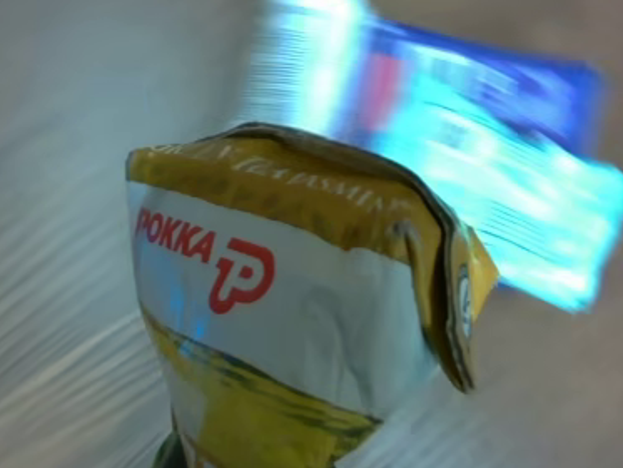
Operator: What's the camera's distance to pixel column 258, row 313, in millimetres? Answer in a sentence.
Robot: Along the camera's viewing axis, pixel column 258, row 313 is 74 mm out.
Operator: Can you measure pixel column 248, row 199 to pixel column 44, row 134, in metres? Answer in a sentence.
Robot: Pixel column 248, row 199 and pixel column 44, row 134 sit about 0.265 m from each other.
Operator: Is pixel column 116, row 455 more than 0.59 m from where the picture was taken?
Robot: no
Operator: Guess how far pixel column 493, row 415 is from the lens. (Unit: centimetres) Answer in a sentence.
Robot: The estimated depth of pixel column 493, row 415 from the camera is 37.1 cm.
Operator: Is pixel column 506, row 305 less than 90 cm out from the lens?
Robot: yes
